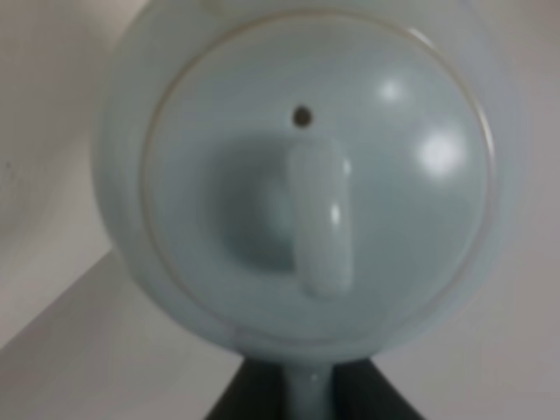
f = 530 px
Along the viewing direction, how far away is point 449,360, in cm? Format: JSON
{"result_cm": 37.6}
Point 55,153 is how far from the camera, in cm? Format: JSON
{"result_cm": 21.7}
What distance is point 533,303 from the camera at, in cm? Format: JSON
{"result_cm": 36.8}
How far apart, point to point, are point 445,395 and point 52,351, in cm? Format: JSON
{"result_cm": 26.3}
